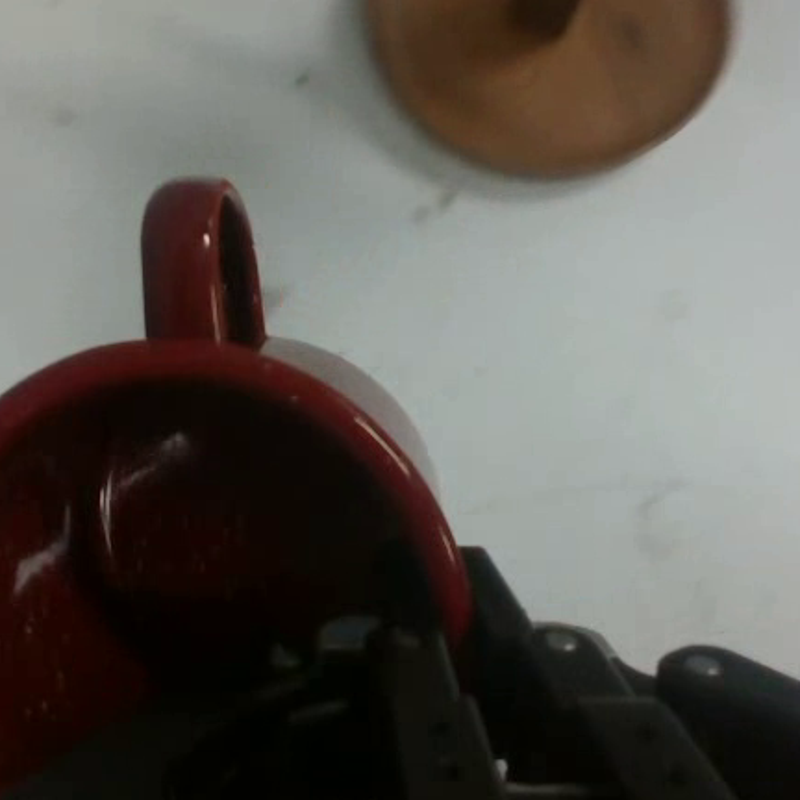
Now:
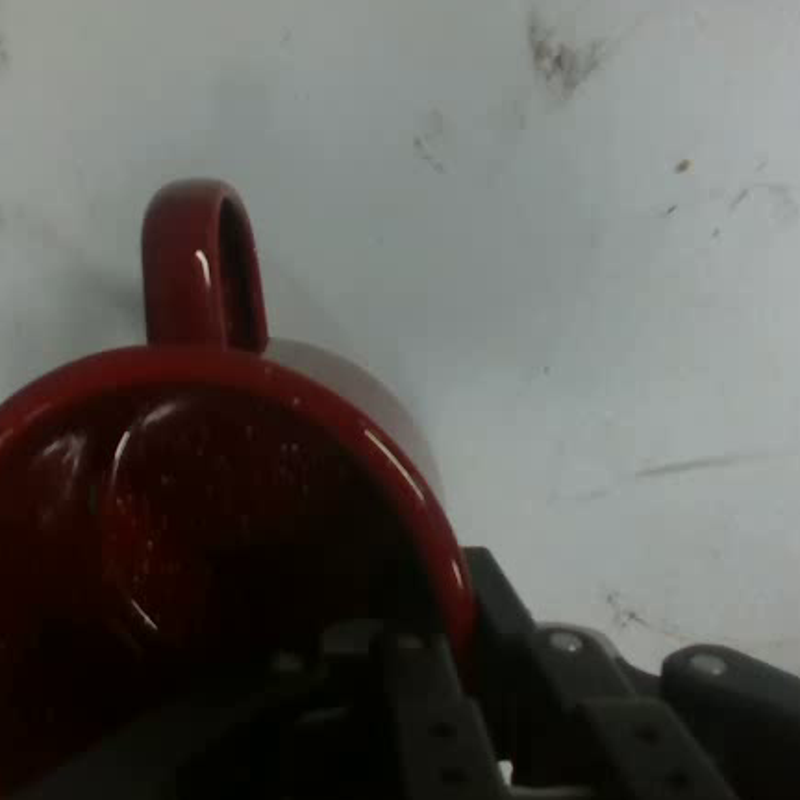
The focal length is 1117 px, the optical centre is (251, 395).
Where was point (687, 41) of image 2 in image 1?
[338, 284]
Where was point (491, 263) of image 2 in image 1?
hidden
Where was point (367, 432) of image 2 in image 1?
moved
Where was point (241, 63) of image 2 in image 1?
[71, 302]
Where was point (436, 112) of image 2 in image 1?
hidden
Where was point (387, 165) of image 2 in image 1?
hidden
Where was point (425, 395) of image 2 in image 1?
hidden
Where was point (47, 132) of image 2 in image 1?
out of view
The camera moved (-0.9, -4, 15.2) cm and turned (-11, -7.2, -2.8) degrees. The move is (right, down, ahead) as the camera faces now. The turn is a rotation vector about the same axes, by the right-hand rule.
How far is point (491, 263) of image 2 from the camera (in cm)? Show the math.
Same point in image 1: hidden, so can't triangulate
Depth ~ 27.0 cm
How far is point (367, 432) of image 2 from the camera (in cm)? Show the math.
Same point in image 1: it moved, so can't triangulate
Depth ~ 15.5 cm
